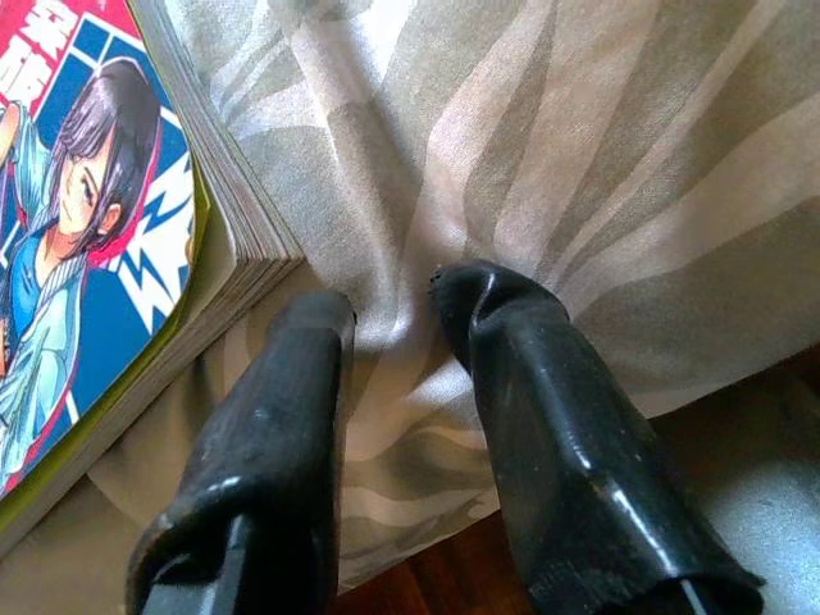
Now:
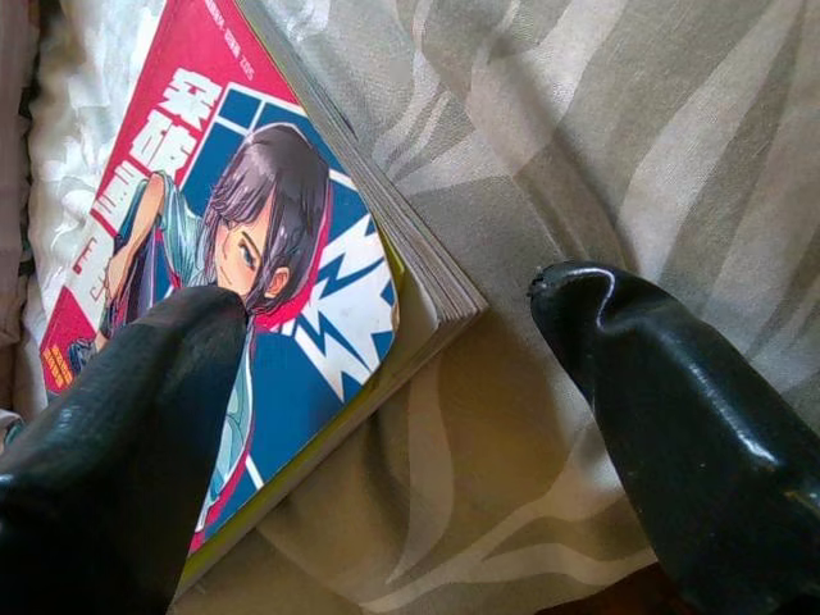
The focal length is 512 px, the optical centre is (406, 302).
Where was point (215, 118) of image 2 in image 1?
[70, 48]
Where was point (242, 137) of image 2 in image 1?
[92, 70]
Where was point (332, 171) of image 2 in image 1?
[163, 108]
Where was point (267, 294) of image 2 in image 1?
[100, 230]
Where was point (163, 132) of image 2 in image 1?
[22, 60]
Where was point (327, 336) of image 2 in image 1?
[144, 271]
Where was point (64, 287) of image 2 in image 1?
out of view
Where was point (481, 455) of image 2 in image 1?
hidden
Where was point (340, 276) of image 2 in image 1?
[160, 212]
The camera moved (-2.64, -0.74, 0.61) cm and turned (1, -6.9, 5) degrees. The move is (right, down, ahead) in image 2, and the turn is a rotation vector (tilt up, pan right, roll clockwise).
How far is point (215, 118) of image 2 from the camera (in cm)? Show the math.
Match in image 1: (70, 48)
Lens distortion: small
Without the rotation = (70, 48) rotated by (-1, 6.9, -5) degrees = (136, 101)
Shift in x = 136 - 215 = -79 px
Pixels from centre = 136 - 406 = -270 px
Depth = (focal length * move right - pixels from centre * move ahead) / shift = (512 * (-2.64) - (-270) * 0.61) / (-79) = (-1351.68 - (-164.7)) / (-79) = -1186.98 / (-79) = 15.0 cm
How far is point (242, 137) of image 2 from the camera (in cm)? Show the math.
Match in image 1: (92, 70)
Lens distortion: small
Without the rotation = (92, 70) rotated by (-1, 6.9, -5) degrees = (156, 119)
Shift in x = 156 - 242 = -86 px
Pixels from centre = 156 - 406 = -250 px
Depth = (focal length * move right - pixels from centre * move ahead) / shift = (512 * (-2.64) - (-250) * 0.61) / (-86) = (-1351.68 - (-152.5)) / (-86) = -1199.18 / (-86) = 13.9 cm
